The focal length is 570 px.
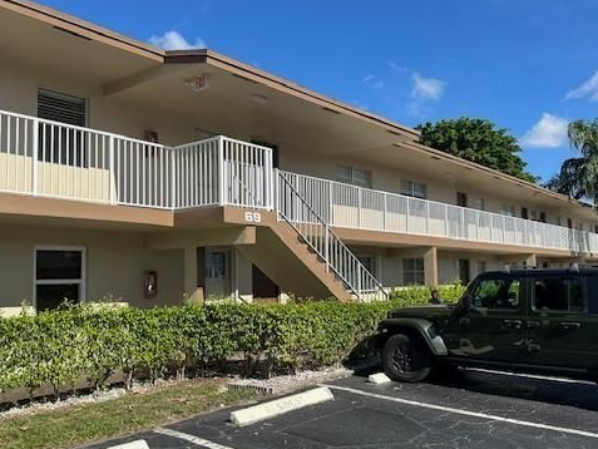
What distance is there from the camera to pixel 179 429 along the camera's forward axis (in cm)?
629

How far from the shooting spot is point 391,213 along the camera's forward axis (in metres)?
16.0

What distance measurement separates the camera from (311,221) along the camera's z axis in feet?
41.9

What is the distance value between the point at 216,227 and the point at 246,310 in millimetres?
2157

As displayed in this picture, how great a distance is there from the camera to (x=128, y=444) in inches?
213

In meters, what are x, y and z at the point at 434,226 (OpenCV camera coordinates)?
(4.24, 0.06, 18.02)

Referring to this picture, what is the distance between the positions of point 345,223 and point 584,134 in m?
19.2

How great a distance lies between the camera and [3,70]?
9860 millimetres

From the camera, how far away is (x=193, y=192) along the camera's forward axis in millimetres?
10526

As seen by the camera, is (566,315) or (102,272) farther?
(102,272)

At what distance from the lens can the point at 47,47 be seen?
9457mm

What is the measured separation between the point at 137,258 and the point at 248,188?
343cm

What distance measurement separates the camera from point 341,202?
1404cm

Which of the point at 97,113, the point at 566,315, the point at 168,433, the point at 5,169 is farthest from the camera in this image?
the point at 97,113

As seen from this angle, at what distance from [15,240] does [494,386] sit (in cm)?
842

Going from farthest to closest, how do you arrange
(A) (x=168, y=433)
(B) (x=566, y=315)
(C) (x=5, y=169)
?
(C) (x=5, y=169), (B) (x=566, y=315), (A) (x=168, y=433)

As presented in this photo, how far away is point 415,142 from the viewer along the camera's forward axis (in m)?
17.1

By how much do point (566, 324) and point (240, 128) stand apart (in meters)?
8.96

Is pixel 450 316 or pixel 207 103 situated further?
pixel 207 103

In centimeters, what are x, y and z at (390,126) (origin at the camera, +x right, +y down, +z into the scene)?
(227, -244, 1433)

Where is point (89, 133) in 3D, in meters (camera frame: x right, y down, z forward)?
(-3.70, -1.60, 10.06)

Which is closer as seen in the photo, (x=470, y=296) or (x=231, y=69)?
(x=470, y=296)

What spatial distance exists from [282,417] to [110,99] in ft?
25.0
